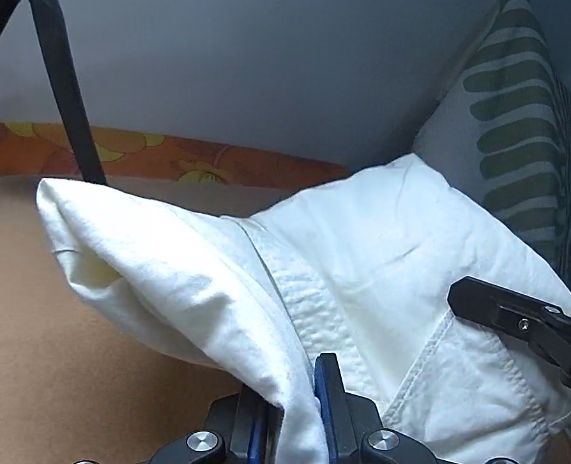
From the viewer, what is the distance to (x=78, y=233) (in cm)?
10.4

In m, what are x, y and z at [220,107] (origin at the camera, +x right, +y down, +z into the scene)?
(-0.069, -0.131, 0.395)

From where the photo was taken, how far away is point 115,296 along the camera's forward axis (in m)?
0.107

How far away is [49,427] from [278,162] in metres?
0.383

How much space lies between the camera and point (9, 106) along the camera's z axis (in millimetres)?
261

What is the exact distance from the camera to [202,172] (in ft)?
1.165

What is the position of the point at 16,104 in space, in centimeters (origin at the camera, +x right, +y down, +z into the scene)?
(-22.7, -11.3, 26.4)

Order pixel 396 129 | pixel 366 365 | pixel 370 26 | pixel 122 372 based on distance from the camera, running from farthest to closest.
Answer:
pixel 396 129 → pixel 370 26 → pixel 122 372 → pixel 366 365

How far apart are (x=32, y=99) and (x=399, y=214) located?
304 mm

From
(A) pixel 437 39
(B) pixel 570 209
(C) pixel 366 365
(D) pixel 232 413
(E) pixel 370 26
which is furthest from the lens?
(B) pixel 570 209

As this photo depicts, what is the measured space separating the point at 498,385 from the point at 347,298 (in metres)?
0.078

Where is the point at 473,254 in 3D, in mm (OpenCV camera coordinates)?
(89, 10, 170)

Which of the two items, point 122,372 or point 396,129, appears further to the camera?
point 396,129

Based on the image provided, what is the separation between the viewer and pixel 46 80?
271mm

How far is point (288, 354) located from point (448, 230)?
12.0 cm

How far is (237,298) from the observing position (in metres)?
0.097

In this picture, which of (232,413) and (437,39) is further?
(437,39)

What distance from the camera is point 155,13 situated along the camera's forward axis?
0.284 m

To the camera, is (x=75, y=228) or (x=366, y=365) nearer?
(x=75, y=228)

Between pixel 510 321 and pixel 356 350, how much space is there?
0.212ft

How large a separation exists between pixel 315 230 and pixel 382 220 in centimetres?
3.4

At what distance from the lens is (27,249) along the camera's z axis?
19.0 cm

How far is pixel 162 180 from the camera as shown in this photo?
313 mm
